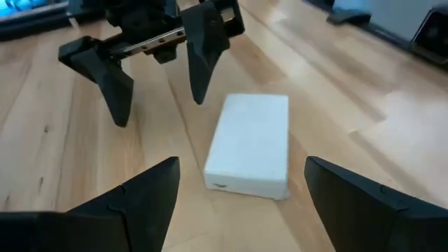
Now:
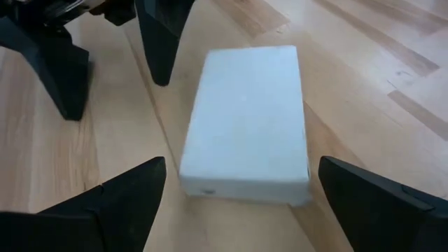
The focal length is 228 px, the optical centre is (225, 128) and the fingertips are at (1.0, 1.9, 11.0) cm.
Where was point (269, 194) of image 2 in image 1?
[261, 190]
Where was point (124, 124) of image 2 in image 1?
[164, 138]
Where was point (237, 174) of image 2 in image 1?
[242, 174]
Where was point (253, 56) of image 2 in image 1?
[258, 99]
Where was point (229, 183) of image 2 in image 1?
[236, 180]
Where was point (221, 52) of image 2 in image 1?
[237, 95]
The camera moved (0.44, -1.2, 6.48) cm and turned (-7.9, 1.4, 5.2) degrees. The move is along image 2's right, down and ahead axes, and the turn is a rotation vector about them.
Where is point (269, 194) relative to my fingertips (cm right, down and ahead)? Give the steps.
Same point in image 1: (261, 190)
Lens distortion: small
With the camera's turn undone = (261, 190) rotated by (7.9, -1.4, -5.2) degrees = (258, 154)
Disparity in y = 154 − 194 = -40 px
Pixels from centre = 154 − 128 = 26 px
Depth = (focal length × move down − pixels from centre × move ahead) / disparity = (228 × (-1.2) − 26 × 6.48) / (-40) = (-273.6 − 168.48) / (-40) = -442.08 / (-40) = 11.1 cm
Right of the camera = (x − centre x) × depth / focal length = (269 − 225) × 11.1 / 228 = 2.1 cm
Down from the camera = (y − centre y) × depth / focal length = (194 − 128) × 11.1 / 228 = 3.2 cm
From the fingertips = (right, down, depth) − fingertips = (2.1, 3.2, 11.1) − (1.0, 1.9, 11.0) = (1.1, 1.3, 0.1) cm
Is that point where the fingertips would close? maybe
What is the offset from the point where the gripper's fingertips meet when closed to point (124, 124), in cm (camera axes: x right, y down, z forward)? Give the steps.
Same point in image 1: (164, 138)
Lens distortion: small
With the camera's turn undone = (164, 138) rotated by (7.9, -1.4, -5.2) degrees = (158, 112)
Disparity in x = 158 − 124 = 34 px
Pixels from centre = 158 − 225 = -67 px
Depth = (focal length × move right − pixels from centre × move ahead) / disparity = (228 × 0.44 − (-67) × 6.48) / 34 = (100.32 − (-434.16)) / 34 = 534.48 / 34 = 15.7 cm
Right of the camera = (x − centre x) × depth / focal length = (124 − 225) × 15.7 / 228 = -7.0 cm
Down from the camera = (y − centre y) × depth / focal length = (124 − 128) × 15.7 / 228 = -0.3 cm
From the fingertips = (right, down, depth) − fingertips = (-7.0, -0.3, 15.7) − (1.0, 1.9, 11.0) = (-8.0, -2.2, 4.7) cm
Is that point where the fingertips would close? no
